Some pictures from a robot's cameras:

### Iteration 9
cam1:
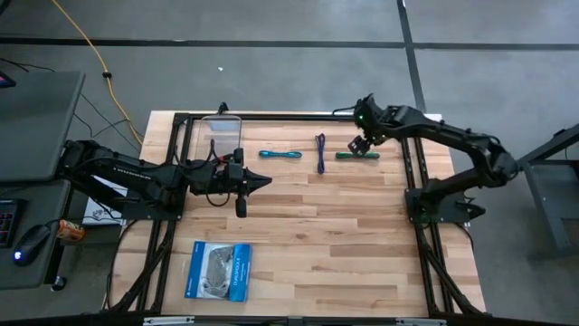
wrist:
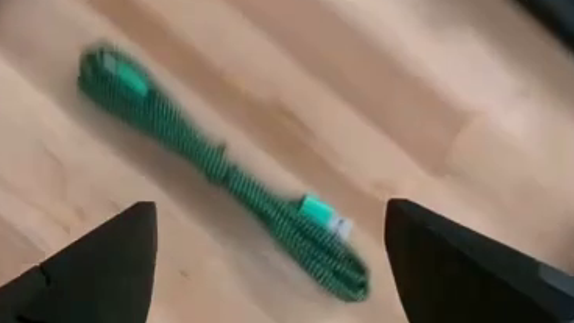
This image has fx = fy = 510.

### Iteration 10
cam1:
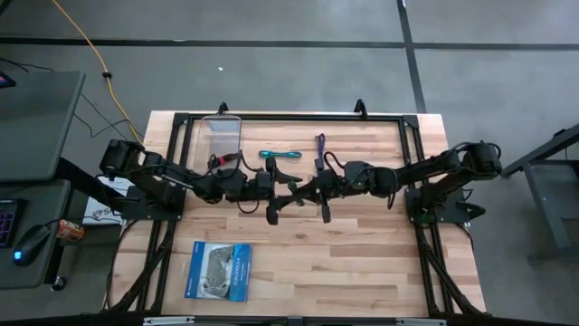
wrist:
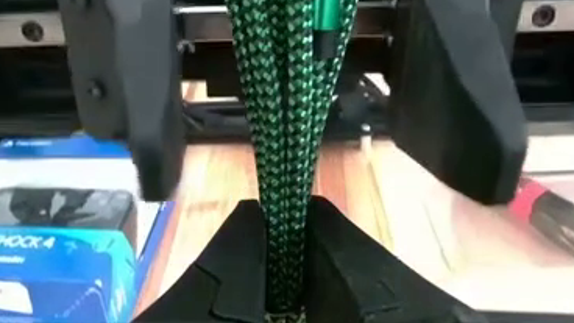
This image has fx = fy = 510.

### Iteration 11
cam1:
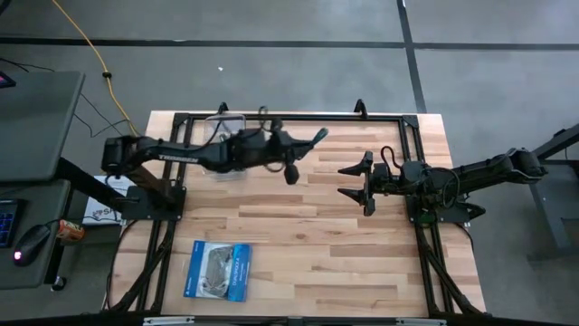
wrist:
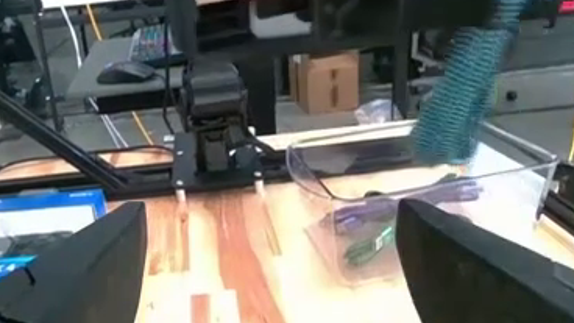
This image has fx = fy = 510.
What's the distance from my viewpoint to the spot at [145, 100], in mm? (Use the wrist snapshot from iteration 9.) 231mm from the camera.
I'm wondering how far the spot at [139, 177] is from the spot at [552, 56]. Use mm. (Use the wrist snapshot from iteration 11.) Roughly 3748mm in a straight line.
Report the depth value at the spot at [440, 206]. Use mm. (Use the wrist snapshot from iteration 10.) About 468mm from the camera.
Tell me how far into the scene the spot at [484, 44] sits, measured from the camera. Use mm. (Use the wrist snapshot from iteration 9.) Around 271mm.
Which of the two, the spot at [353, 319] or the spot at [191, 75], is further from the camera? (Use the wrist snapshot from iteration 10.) Farther: the spot at [191, 75]
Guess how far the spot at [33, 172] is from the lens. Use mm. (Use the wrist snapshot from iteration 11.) 740mm.
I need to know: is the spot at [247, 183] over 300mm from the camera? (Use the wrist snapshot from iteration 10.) yes
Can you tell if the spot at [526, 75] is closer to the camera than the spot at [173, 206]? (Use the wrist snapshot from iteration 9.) no
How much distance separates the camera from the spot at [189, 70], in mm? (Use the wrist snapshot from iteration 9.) Roughly 237mm from the viewpoint.
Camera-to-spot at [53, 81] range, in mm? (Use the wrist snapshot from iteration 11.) Close to 3280mm.
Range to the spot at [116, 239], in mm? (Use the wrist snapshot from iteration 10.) It's about 339mm away.
